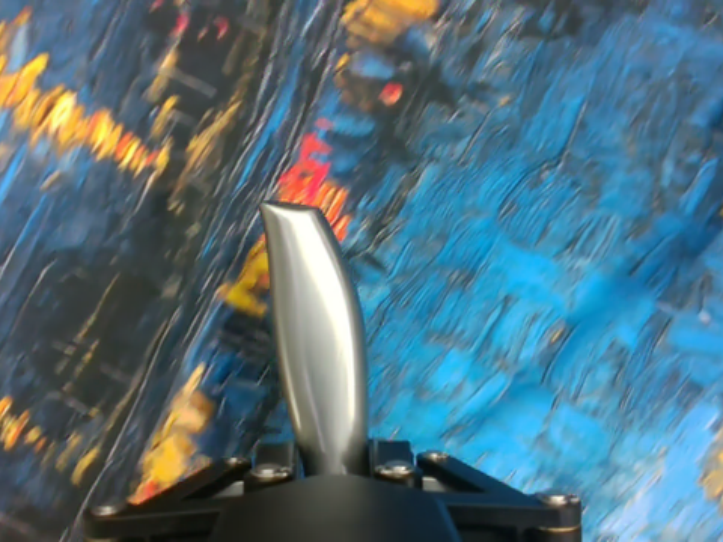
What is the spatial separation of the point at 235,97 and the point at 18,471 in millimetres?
194

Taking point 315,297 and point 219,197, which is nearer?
point 315,297

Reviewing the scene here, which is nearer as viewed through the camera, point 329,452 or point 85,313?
point 329,452

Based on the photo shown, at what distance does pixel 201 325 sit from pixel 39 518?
11.7 cm

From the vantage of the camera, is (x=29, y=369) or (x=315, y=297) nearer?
(x=315, y=297)

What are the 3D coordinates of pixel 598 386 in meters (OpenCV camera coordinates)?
(0.103, 0.050, 0.299)

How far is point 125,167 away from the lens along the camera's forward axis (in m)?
0.291

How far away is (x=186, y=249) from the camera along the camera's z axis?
0.294 metres

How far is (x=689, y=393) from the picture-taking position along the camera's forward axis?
0.299 metres

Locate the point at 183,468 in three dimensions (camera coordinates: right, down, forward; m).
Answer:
(-0.080, 0.088, 0.303)

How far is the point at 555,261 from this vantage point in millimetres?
292

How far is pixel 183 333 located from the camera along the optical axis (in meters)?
0.297

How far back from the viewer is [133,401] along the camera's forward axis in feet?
0.988

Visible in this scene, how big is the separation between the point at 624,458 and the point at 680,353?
52mm

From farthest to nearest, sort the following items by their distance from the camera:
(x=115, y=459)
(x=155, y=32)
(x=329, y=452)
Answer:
(x=115, y=459) → (x=155, y=32) → (x=329, y=452)

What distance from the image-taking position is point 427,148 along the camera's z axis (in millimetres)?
289

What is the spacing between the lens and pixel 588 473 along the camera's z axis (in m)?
0.303

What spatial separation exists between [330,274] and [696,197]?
0.193 m

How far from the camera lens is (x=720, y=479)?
0.994 feet

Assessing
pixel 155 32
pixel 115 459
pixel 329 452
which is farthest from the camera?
pixel 115 459

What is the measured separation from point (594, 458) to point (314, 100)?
19.7cm

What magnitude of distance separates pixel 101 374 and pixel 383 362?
4.92 inches

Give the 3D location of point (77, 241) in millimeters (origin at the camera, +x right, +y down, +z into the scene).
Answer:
(-124, -13, 294)
